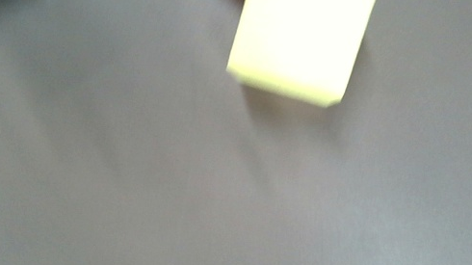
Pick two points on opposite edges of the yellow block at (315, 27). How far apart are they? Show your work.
Actual span ≈ 6.1 cm
Endpoints: (243, 7), (361, 41)
Span in the image = √((361 - 243)² + (41 - 7)²) = 123 px
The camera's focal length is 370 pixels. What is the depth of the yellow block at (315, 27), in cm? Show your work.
Depth = focal length · actual span / span in the image = 370 · 6.1 / 123 = 18.3 cm
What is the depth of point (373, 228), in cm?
24.7
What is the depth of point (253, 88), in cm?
24.6
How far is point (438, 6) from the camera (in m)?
0.230
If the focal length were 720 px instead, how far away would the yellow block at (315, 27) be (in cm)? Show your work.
Depth = focal length · actual span / span in the image = 720 · 6.1 / 123 = 35.7 cm
